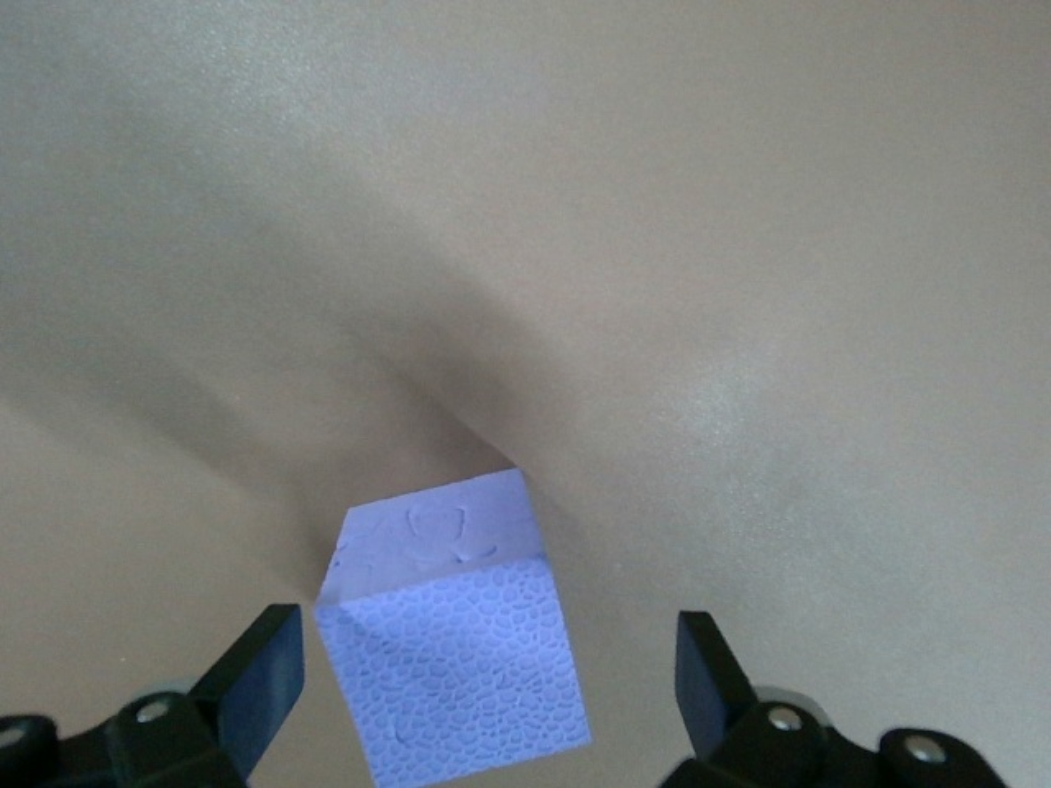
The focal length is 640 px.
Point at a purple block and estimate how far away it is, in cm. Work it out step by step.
Position in the image: (439, 614)
Edges: (331, 661), (559, 604)
Span in the image = √((559 - 331)² + (661 - 604)²) = 235 px
Physical span ≈ 5.9 cm
Depth = focal length × physical span / span in the image = 640 × 5.9 / 235 = 16.1 cm
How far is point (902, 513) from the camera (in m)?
0.236
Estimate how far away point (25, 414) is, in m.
0.196
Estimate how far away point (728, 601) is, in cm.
23.8
